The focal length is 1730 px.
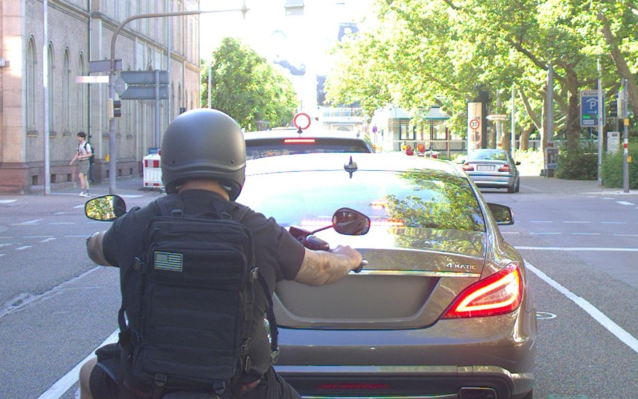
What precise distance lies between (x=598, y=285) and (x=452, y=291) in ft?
35.3

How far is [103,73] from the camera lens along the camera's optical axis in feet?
198

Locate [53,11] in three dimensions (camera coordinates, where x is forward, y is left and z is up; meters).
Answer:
(51.34, 7.85, 5.53)

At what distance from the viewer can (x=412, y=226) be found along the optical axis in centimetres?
854

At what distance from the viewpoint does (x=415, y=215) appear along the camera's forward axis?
8737mm

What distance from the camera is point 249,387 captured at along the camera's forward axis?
16.0ft

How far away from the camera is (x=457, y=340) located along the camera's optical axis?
26.0 ft

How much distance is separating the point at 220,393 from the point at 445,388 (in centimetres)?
318

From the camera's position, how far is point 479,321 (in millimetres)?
7982

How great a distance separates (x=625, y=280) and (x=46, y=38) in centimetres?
3336

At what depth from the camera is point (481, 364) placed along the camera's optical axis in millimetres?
7924

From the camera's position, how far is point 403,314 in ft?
26.1

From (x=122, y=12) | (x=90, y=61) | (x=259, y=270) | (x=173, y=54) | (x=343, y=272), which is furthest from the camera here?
(x=173, y=54)

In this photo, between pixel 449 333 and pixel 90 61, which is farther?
pixel 90 61

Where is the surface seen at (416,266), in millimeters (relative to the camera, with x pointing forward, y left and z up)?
(7967, -447, -308)

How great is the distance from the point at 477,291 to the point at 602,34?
48.5 m

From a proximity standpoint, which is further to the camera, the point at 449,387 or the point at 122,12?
the point at 122,12

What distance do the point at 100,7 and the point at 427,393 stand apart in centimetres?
5198

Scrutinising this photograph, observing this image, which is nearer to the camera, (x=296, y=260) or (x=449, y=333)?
(x=296, y=260)

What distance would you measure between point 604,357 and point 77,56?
44.6m

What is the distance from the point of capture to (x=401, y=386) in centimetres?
785

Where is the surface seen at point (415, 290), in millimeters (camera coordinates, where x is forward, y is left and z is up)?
(7945, -445, -414)

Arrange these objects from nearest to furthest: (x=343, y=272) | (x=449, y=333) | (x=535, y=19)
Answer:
(x=343, y=272)
(x=449, y=333)
(x=535, y=19)
